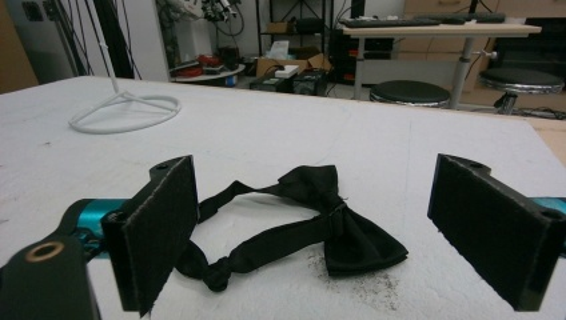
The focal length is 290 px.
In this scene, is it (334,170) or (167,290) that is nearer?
(167,290)

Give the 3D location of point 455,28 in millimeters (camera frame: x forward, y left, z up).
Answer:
(1285, -774, 586)

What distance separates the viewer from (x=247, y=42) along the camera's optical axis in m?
3.504

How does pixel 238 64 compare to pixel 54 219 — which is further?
pixel 238 64

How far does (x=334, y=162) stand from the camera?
265mm

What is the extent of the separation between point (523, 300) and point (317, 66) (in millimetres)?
2810

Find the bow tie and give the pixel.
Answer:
(314, 223)

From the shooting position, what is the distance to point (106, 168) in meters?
0.268

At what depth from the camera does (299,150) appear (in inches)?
11.34

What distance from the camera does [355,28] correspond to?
4.381 ft

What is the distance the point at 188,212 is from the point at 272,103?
1.105 ft

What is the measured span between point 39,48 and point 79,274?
261.7 cm

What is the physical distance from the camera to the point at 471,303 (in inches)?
5.61

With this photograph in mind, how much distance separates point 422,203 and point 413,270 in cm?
6.5

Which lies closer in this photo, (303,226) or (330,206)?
(303,226)

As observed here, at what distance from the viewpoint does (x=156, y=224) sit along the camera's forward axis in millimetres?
74

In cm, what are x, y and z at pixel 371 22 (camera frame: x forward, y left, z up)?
(141.6, -43.7, 67.6)

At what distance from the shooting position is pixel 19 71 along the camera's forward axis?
1577 millimetres
